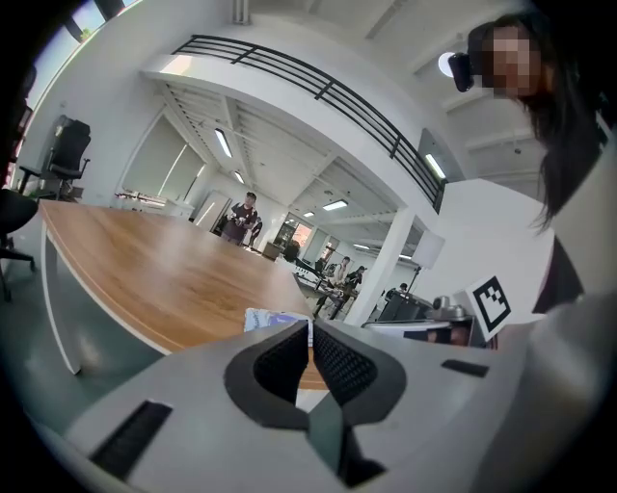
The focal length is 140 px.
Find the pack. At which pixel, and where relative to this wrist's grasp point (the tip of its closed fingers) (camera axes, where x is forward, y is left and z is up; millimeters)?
(269, 319), offset (222, 111, -126)

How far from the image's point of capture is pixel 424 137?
2.39 metres

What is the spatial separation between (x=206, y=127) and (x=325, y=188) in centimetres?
348.1

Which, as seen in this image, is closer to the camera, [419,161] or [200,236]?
[200,236]

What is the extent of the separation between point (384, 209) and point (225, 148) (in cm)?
405.6

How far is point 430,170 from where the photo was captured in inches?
93.34

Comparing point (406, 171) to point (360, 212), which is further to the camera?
point (360, 212)

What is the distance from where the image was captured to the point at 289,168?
3.22 meters

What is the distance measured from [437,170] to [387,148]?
1.68 meters

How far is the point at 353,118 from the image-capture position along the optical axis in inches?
71.86

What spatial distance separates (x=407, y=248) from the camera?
373.5 centimetres

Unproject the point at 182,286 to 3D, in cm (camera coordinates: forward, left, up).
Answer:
(29.0, 32.3, -9.9)

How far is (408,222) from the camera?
2.13 meters

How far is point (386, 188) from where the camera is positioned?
1999 mm

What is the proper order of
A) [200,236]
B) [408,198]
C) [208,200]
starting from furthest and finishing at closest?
[208,200], [408,198], [200,236]

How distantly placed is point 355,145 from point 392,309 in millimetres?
2251

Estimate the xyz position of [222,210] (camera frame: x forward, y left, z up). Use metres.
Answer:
(5.031, 3.433, 1.426)

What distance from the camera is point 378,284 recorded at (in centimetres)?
210.4
